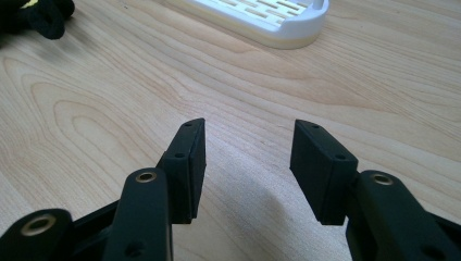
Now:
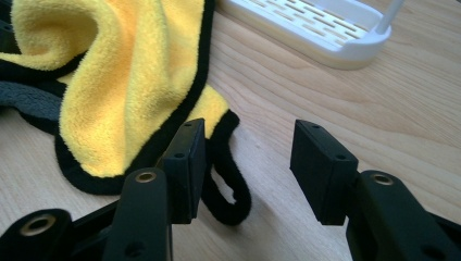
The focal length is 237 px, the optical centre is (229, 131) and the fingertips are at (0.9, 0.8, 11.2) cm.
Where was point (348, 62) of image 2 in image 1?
[290, 41]
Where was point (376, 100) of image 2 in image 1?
[319, 76]
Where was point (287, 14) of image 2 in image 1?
[230, 1]
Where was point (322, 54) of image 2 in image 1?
[264, 36]
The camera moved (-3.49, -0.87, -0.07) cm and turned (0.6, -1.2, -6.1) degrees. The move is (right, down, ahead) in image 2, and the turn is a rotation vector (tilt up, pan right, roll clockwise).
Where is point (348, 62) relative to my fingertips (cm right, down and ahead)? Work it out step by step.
Same point in image 1: (290, 41)
Lens distortion: small
Corrected for the turn = (290, 41) rotated by (-0.6, 1.2, 6.1) degrees = (304, 51)
Disparity in x = 304 - 348 = -44 px
Pixels from centre = 304 - 229 = 75 px
Depth = (focal length · move right - pixels from centre · move ahead) / disparity = (237 · (-3.49) - 75 · (-0.07)) / (-44) = (-827.13 - (-5.25)) / (-44) = -821.88 / (-44) = 18.7 cm
Right of the camera = (x - centre x) · depth / focal length = (348 - 229) · 18.7 / 237 = 9.4 cm
Down from the camera = (y - centre y) · depth / focal length = (62 - 131) · 18.7 / 237 = -5.4 cm
From the fingertips = (right, down, depth) - fingertips = (9.4, -5.4, 18.7) - (0.9, 0.8, 11.2) = (8.5, -6.2, 7.5) cm
Between the fingers? no
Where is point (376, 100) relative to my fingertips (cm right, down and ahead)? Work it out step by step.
Same point in image 1: (319, 76)
Lens distortion: small
Corrected for the turn = (319, 76) rotated by (-0.6, 1.2, 6.1) degrees = (330, 88)
Disparity in x = 330 - 376 = -46 px
Pixels from centre = 330 - 229 = 101 px
Depth = (focal length · move right - pixels from centre · move ahead) / disparity = (237 · (-3.49) - 101 · (-0.07)) / (-46) = (-827.13 - (-7.07)) / (-46) = -820.06 / (-46) = 17.8 cm
Right of the camera ≈ 11.2 cm
Down from the camera ≈ -2.3 cm
From the fingertips = (right, down, depth) - fingertips = (11.2, -2.3, 17.8) - (0.9, 0.8, 11.2) = (10.3, -3.1, 6.6) cm
Between the fingers? no
